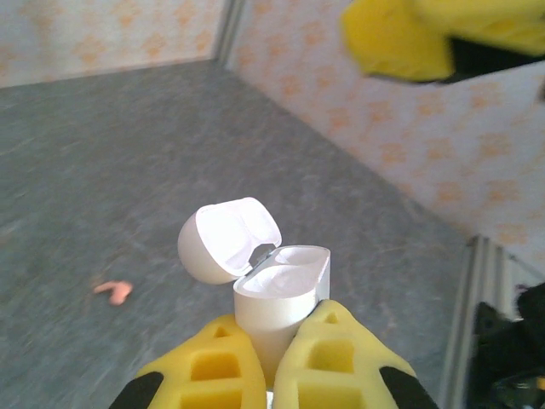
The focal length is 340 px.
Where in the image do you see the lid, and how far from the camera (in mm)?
(228, 239), 93 mm

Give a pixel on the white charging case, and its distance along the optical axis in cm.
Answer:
[281, 290], 8.2 cm

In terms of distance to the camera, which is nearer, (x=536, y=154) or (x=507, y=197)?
(x=536, y=154)

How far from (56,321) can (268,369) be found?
0.294 m

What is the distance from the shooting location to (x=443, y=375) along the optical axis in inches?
16.16

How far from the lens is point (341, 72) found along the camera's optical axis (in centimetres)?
71.4

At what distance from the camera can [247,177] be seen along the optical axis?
0.540m

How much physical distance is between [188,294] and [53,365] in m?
0.132

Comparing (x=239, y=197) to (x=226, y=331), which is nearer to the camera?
(x=226, y=331)

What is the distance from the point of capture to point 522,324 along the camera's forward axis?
1.293ft

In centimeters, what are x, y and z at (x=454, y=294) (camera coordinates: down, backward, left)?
(14.1, -52.7, -29.5)

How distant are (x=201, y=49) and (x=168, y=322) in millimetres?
673

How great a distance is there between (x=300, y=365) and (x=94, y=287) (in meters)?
0.324

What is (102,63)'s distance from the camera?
0.603 m

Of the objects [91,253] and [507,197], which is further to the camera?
[507,197]

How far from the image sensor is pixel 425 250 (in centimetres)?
58.2

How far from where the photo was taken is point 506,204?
25.58 inches

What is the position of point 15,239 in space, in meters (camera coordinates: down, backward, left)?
(0.035, -0.333, 0.254)

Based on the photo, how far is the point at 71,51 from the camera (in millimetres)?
544
